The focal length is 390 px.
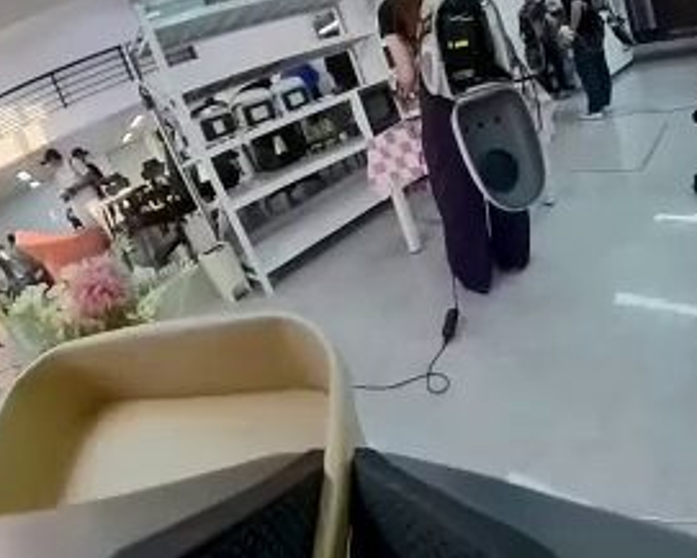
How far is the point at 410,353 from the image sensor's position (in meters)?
1.55

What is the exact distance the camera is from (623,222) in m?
1.74

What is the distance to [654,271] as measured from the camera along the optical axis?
1358 millimetres

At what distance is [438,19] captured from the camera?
46.33 inches

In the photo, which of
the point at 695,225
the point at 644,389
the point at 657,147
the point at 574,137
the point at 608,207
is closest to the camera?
the point at 644,389

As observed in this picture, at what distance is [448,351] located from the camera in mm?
1482

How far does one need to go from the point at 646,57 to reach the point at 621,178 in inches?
177.02

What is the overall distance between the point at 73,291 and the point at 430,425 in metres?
1.13

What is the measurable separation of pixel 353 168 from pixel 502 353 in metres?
3.03

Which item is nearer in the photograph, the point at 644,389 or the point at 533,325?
the point at 644,389

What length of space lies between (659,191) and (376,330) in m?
1.80

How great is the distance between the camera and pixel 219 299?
278.1 cm

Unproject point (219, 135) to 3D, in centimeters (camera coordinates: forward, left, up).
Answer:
(229.9, 81.6, 91.1)

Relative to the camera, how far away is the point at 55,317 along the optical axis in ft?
1.11

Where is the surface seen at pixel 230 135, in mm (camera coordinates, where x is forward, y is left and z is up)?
(2334, 759, 922)

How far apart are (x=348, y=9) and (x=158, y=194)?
7.953ft

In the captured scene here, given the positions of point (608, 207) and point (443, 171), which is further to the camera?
point (608, 207)

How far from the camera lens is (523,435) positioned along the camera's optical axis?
41.23 inches

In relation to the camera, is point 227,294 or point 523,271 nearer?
point 523,271

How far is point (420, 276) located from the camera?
2.05 m

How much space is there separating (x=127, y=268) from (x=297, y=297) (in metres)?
2.00

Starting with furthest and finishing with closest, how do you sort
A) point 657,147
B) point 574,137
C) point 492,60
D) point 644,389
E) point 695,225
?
point 574,137, point 657,147, point 695,225, point 492,60, point 644,389

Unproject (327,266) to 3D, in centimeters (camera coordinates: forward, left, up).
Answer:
(260.9, 13.9, 8.7)
